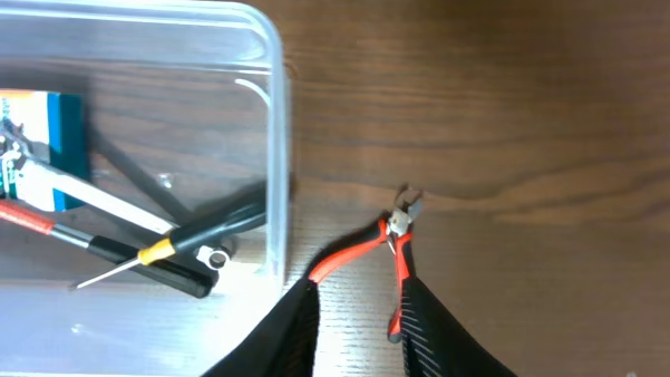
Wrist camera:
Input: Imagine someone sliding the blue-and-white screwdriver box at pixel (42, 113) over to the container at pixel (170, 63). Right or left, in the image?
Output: Right
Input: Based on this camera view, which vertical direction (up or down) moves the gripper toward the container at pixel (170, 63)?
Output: Up
